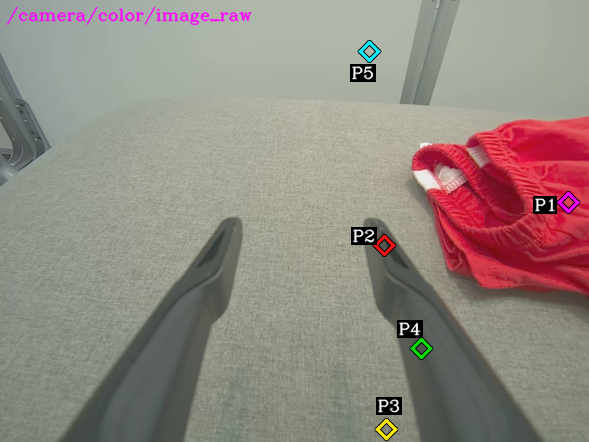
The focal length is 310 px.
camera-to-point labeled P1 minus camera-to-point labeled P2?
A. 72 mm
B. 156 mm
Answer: A
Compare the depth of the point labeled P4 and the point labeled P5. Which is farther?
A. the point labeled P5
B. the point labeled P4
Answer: A
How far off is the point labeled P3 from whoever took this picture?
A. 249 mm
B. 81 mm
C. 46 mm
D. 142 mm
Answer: D
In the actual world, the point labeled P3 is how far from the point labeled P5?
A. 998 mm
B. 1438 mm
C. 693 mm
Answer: C
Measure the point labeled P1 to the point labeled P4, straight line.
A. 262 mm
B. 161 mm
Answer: B
